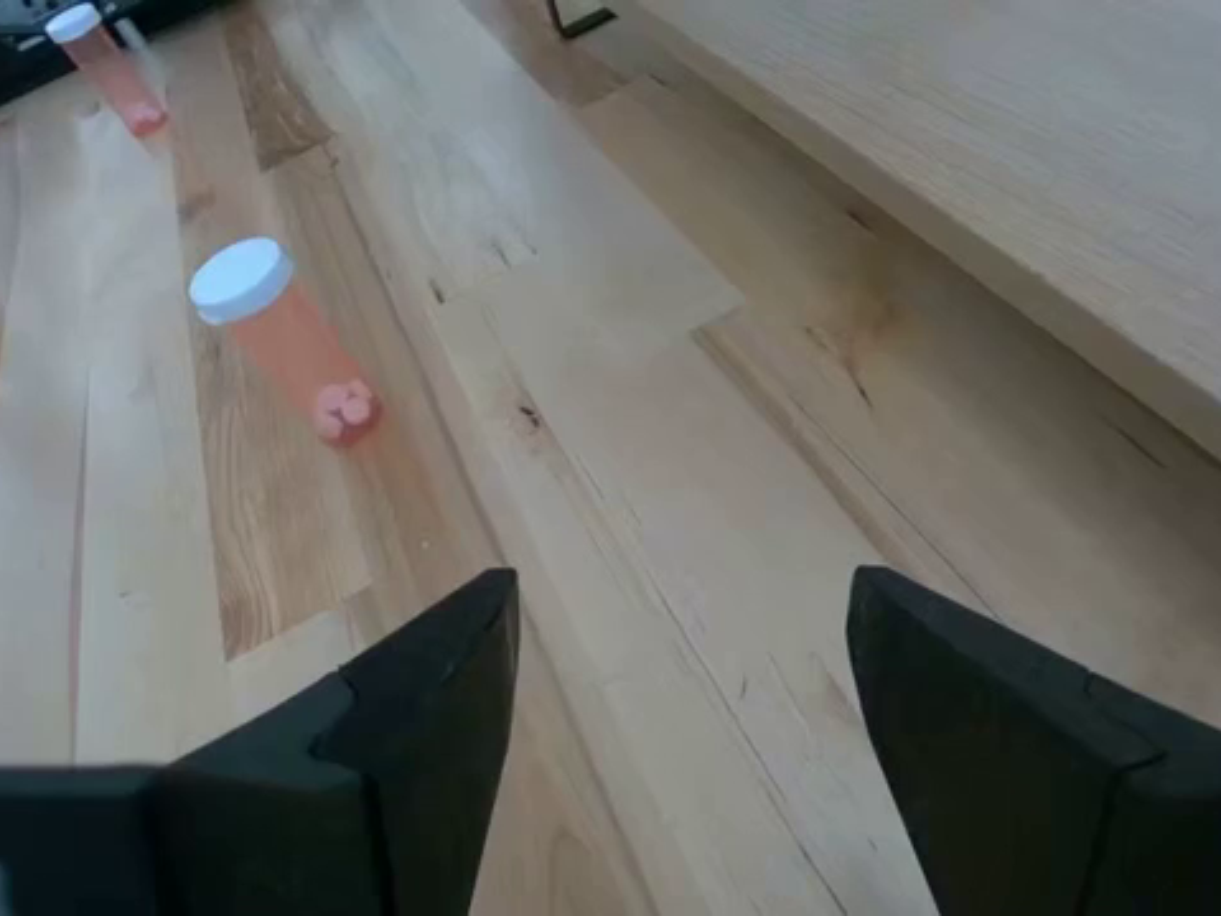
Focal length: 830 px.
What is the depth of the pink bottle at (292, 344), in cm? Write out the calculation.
Actual size ≈ 6.6 cm
Endpoints: (216, 253), (365, 431)
Apparent size = √((365 - 216)² + (431 - 253)²) = 232 px
Distance from the camera = focal length · actual size / apparent size = 830 · 6.6 / 232 = 23.6 cm
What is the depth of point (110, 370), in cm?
32.5
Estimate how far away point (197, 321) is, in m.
0.329
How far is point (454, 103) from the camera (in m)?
0.385
